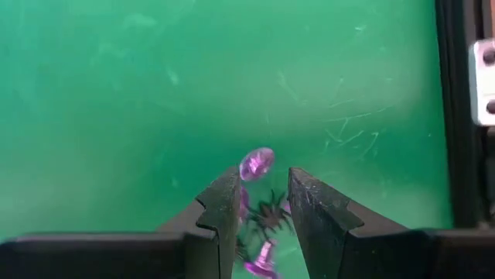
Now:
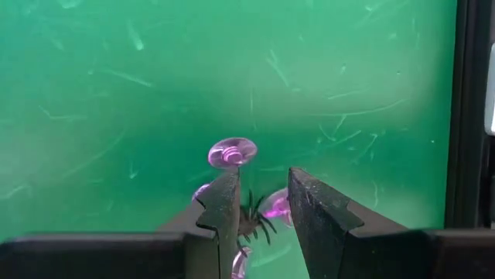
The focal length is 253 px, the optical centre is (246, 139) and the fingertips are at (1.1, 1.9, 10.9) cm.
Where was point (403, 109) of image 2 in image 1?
[399, 109]
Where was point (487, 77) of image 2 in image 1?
[468, 74]
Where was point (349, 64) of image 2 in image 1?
[346, 76]
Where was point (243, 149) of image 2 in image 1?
[265, 156]
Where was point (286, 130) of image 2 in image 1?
[298, 136]
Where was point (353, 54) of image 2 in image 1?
[349, 67]
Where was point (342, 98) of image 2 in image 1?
[343, 105]
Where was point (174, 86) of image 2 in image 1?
[204, 109]
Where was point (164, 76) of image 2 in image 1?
[195, 102]
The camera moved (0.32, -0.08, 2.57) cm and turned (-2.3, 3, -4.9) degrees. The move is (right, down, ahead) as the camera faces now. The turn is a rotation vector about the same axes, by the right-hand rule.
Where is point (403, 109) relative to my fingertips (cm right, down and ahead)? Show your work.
In image 1: (399, 109)
Lens distortion: small
Corrected for the turn = (399, 109) rotated by (2.3, -3, 4.9) degrees = (384, 112)
Shift in x = 384 - 403 = -19 px
Pixels from centre = 384 - 246 = 138 px
Depth = (focal length · move right - pixels from centre · move ahead) / shift = (253 · 0.32 - 138 · 2.57) / (-19) = (80.96 - 354.66) / (-19) = -273.7 / (-19) = 14.4 cm
Right of the camera ≈ 9.1 cm
Down from the camera ≈ -1.7 cm
From the fingertips = (right, down, depth) - fingertips = (9.1, -1.7, 14.4) - (1.1, 1.9, 10.9) = (8.0, -3.6, 3.5) cm
Would closing now pinch that exact spot? no
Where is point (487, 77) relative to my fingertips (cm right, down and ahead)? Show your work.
In image 1: (468, 74)
Lens distortion: small
Corrected for the turn = (468, 74) rotated by (2.3, -3, 4.9) degrees = (452, 84)
Shift in x = 452 - 487 = -35 px
Pixels from centre = 452 - 246 = 206 px
Depth = (focal length · move right - pixels from centre · move ahead) / shift = (253 · 0.32 - 206 · 2.57) / (-35) = (80.96 - 529.42) / (-35) = -448.46 / (-35) = 12.8 cm
Right of the camera ≈ 12.4 cm
Down from the camera ≈ -3.2 cm
From the fingertips = (right, down, depth) - fingertips = (12.4, -3.2, 12.8) - (1.1, 1.9, 10.9) = (11.3, -5.1, 1.9) cm
Would closing now pinch that exact spot? no
